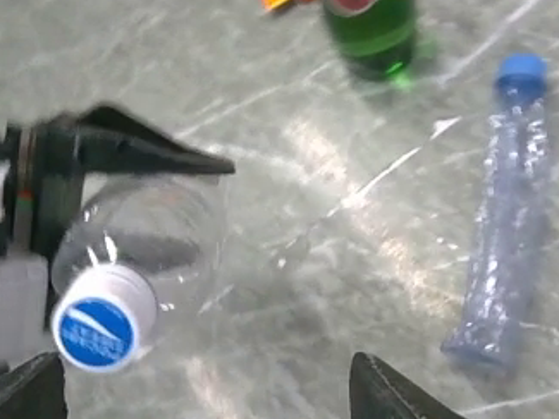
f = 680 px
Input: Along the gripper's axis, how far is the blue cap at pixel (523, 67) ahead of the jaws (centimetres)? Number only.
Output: 34.2
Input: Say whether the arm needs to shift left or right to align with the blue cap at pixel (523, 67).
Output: right
